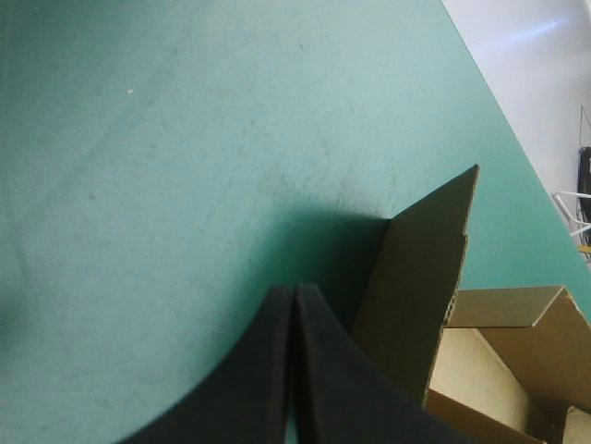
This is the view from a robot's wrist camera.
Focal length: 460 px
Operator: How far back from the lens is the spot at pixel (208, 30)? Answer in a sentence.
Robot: From the viewpoint of this photo, the spot at pixel (208, 30) is 30.7 cm away.
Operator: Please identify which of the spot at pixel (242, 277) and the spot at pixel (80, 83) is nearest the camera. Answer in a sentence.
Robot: From the camera's viewpoint, the closer of the spot at pixel (242, 277) and the spot at pixel (80, 83) is the spot at pixel (80, 83).
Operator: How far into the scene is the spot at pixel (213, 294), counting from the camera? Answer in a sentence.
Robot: Relative to the camera, the spot at pixel (213, 294) sits at a depth of 27.7 cm.
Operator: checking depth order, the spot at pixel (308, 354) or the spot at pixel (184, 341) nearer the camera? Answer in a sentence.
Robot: Out of the spot at pixel (308, 354) and the spot at pixel (184, 341), closest to the camera is the spot at pixel (308, 354).
